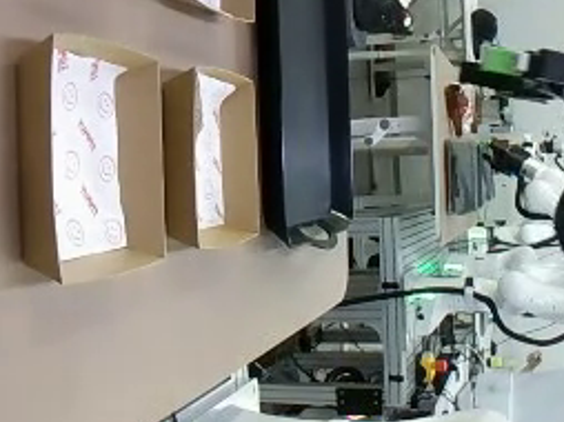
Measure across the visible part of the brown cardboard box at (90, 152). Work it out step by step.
Real span ≈ 15.7 cm
Edges: (87, 38), (94, 277)
Span in the image = √((94 − 87)² + (277 − 38)²) = 239 px
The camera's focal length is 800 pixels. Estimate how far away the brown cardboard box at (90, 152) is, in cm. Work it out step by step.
Depth = focal length × real span ÷ span in the image = 800 × 15.7 ÷ 239 = 52.6 cm
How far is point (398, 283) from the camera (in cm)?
253.7
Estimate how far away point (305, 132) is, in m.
0.967
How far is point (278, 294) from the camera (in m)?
0.872
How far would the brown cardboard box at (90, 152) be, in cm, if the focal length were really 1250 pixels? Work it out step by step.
Depth = focal length × real span ÷ span in the image = 1250 × 15.7 ÷ 239 = 82.1 cm
